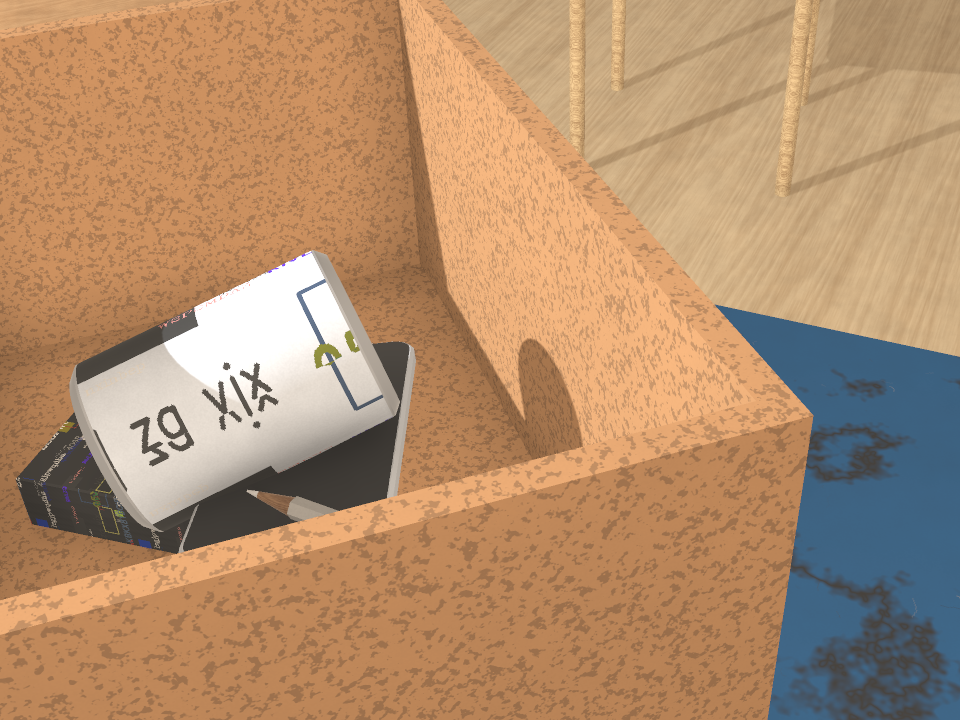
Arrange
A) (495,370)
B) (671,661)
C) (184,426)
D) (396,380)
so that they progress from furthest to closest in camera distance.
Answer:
(495,370)
(396,380)
(184,426)
(671,661)

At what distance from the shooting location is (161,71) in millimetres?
597

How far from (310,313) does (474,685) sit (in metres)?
0.171

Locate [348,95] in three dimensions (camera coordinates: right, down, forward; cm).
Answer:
(-6.7, -13.5, 63.5)

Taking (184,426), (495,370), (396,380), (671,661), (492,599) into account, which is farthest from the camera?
(495,370)

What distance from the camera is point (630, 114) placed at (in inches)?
99.56

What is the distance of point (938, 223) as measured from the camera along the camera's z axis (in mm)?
2141

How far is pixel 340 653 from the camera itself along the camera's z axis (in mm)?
320

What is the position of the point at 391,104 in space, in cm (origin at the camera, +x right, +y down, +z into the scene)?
(-4.6, -13.3, 64.6)

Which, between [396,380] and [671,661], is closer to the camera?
[671,661]

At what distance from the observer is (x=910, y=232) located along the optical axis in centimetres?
212.2

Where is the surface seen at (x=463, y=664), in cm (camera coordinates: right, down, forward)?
(-0.4, 8.3, 33.8)

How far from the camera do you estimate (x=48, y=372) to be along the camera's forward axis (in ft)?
2.099

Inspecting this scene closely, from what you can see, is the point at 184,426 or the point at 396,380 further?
the point at 396,380

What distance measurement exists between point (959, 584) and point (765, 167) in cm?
190.6

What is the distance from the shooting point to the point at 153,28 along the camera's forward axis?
584 millimetres

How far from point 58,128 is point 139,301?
0.106 metres

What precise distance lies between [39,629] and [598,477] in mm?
138

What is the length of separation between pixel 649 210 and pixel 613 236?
6.054 feet

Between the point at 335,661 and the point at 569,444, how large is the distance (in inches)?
8.11

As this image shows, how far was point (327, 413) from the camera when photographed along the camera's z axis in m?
0.468

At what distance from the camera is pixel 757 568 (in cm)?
35.7
